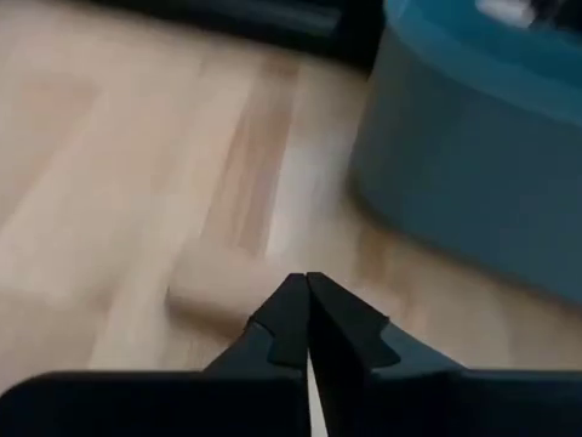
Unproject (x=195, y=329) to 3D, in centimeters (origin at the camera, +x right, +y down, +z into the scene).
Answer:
(-3.1, 3.6, 12.4)

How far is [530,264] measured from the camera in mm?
150

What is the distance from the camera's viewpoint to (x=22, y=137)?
6.16 inches

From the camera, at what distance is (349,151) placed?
7.70 inches

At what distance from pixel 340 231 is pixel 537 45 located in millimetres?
147

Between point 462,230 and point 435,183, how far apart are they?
0.03 m

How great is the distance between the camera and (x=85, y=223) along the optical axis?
0.14 metres

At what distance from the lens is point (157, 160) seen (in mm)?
165

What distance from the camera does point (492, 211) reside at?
0.14 meters

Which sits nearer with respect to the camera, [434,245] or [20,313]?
[20,313]

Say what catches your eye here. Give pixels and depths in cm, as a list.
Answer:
- pale tan block [224, 289]: 13.4 cm

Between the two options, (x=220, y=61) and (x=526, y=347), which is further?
(x=220, y=61)

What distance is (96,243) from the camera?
135mm

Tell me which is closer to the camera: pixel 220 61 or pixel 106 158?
pixel 106 158

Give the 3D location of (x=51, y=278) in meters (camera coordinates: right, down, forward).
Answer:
(-0.079, 0.020, 0.123)

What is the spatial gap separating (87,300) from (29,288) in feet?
0.06

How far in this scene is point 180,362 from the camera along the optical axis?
117mm

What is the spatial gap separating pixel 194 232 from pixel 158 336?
0.04m
